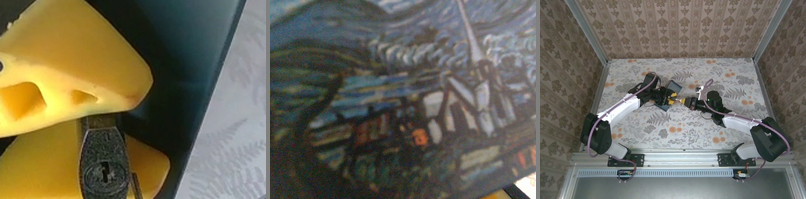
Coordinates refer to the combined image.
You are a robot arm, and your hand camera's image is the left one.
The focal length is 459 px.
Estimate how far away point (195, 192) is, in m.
0.16
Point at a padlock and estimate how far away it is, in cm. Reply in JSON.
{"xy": [105, 173], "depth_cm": 11.8}
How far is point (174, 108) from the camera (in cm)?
13.3
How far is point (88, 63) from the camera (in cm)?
11.2
